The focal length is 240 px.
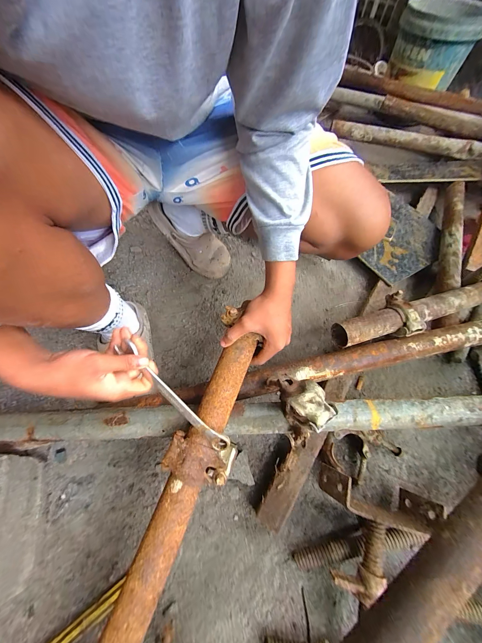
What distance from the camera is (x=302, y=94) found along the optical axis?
9.25 inches

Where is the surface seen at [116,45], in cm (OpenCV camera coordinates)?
(-7.9, -17.5, 15.2)

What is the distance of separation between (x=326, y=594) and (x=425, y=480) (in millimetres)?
276

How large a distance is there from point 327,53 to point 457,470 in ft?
2.30

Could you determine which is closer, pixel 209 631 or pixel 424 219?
pixel 209 631

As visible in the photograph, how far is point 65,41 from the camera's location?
0.459 ft

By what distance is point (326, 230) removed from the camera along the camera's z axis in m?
0.39

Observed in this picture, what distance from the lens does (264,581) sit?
39.6 centimetres

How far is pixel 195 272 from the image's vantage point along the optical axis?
2.228 ft

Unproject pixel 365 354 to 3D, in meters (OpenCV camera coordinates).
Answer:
(0.236, 0.062, 0.454)

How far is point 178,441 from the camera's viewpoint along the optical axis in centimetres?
33.5

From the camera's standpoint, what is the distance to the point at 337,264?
721 millimetres

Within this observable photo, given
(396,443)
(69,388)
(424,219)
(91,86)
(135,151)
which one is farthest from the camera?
(424,219)

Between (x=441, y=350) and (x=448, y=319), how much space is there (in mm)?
122

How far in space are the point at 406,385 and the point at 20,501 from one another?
0.78 meters

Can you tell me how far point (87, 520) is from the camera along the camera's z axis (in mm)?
420

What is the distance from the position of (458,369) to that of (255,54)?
72.9 centimetres

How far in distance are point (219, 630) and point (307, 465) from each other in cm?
27.3

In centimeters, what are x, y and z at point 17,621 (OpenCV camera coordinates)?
(-33.5, 45.0, 36.0)

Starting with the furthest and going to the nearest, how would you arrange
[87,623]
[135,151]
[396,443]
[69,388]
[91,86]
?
[396,443], [87,623], [135,151], [69,388], [91,86]

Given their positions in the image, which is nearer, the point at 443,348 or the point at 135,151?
the point at 135,151

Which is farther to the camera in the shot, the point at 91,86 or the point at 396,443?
the point at 396,443

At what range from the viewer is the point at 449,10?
0.85 meters
